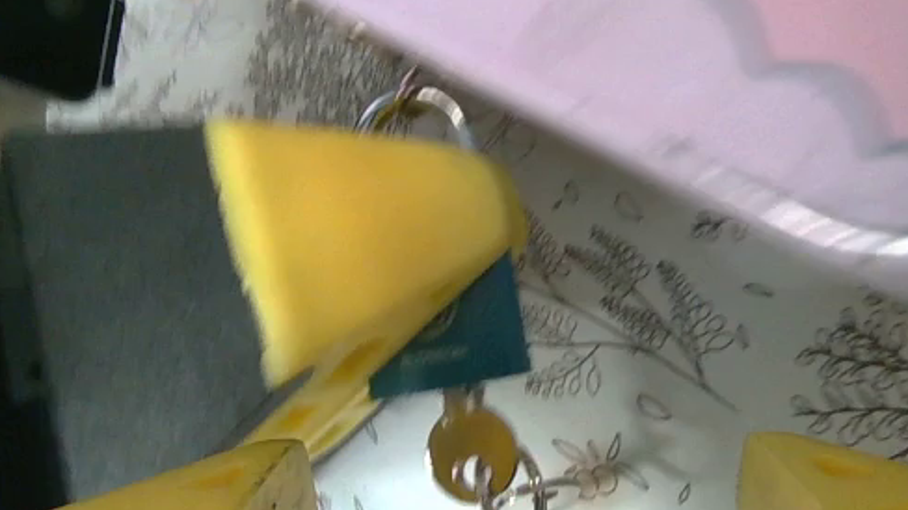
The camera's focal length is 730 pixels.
Input: lateral offset of the padlock at (456, 339) from the gripper fingers? A rough figure will do.
Output: 0.01 m left to line up with the padlock at (456, 339).
Input: Is the padlock at (456, 339) beyond where the jaws end up after a 0.04 m advance along their pointing direction?
Output: Nope.
Input: From the fingertips, how far forward (along the gripper axis) is the key at (471, 455)? A rough figure will do.
Output: Approximately 0.01 m.
